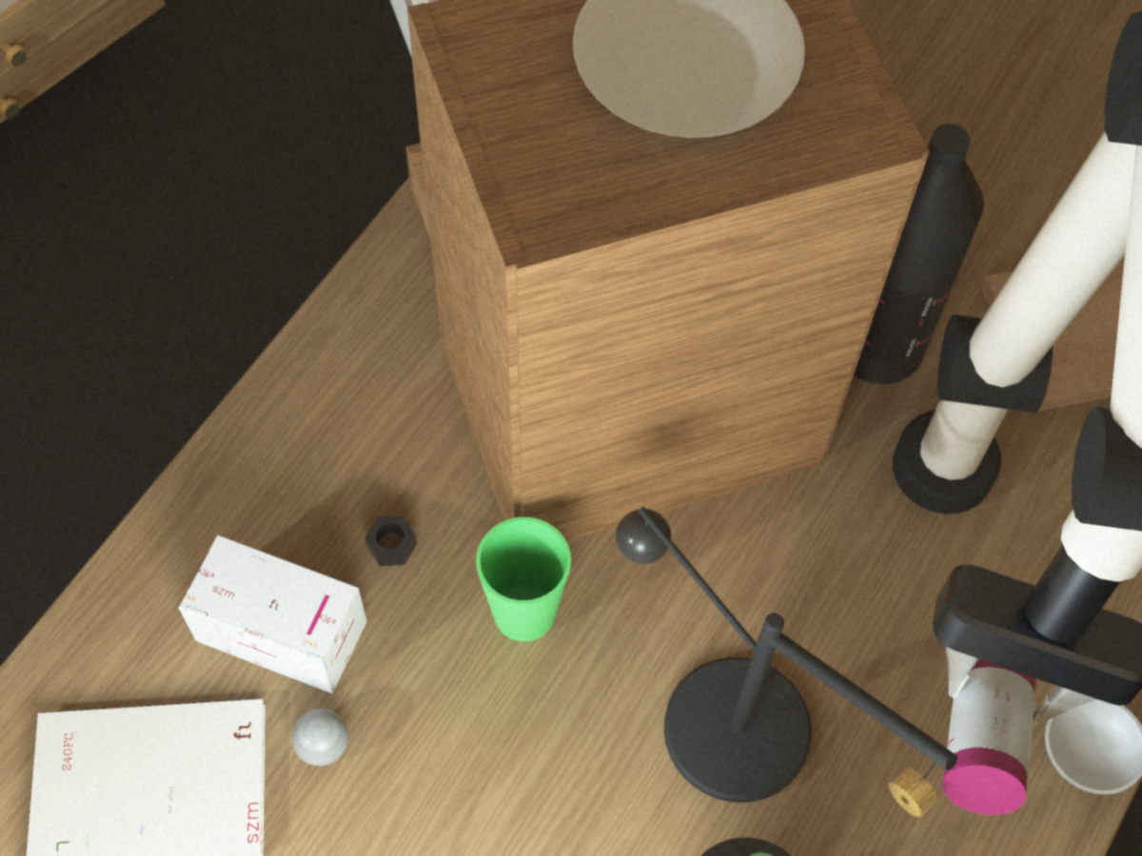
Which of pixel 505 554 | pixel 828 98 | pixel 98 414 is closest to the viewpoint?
pixel 828 98

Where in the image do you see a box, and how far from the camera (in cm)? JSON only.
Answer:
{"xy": [274, 613], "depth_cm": 133.9}

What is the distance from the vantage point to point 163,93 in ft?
8.116

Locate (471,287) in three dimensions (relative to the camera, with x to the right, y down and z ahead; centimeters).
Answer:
(-7.4, -10.5, 123.7)

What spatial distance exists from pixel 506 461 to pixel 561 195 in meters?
0.312

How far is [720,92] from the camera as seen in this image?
3.653 feet

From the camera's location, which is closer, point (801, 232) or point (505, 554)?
point (801, 232)

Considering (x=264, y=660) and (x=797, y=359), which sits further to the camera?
(x=264, y=660)

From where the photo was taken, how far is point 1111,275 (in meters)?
1.573

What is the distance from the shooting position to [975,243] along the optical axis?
1614mm

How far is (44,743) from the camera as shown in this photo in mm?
1351

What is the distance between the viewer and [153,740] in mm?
1354

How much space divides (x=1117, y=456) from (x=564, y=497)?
0.536 m

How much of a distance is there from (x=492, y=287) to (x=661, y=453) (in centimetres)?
29.0

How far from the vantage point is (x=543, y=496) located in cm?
136.1

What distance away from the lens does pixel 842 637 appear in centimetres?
142.1

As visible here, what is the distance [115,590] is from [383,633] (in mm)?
237

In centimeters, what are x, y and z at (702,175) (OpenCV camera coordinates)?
(8.7, -16.6, 108.6)
